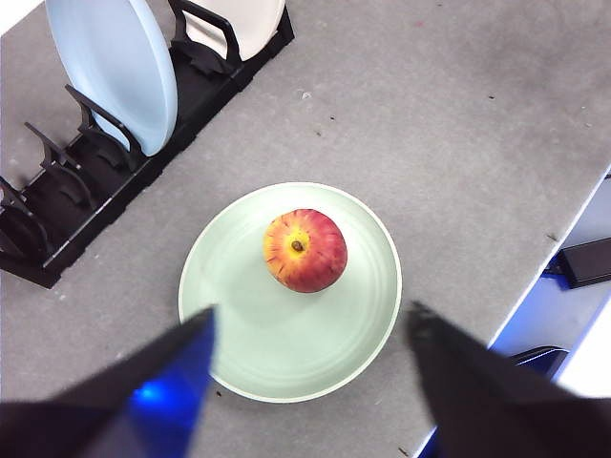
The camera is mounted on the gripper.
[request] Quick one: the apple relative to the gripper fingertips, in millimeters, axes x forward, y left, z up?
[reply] (237, 7, 15)
